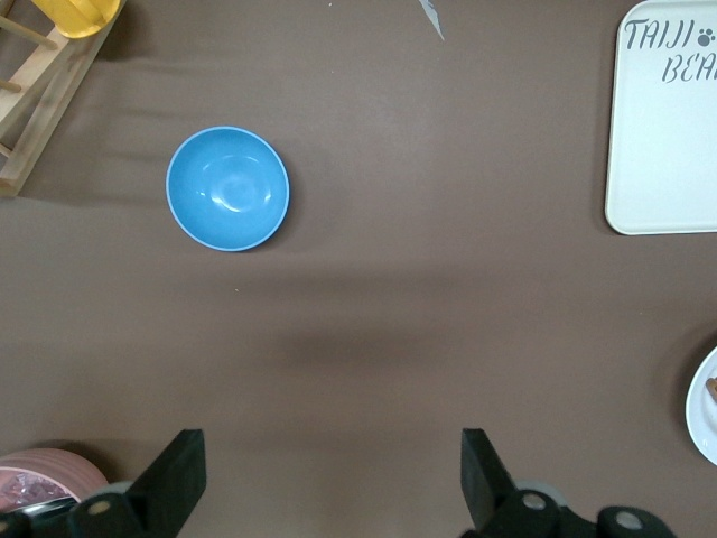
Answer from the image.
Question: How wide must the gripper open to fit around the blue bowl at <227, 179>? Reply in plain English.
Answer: That'd be about 5.2 in.

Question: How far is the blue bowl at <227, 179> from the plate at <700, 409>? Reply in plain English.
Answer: Approximately 26.6 in.

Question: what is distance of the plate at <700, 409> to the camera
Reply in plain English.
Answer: 22.5 in, roughly.

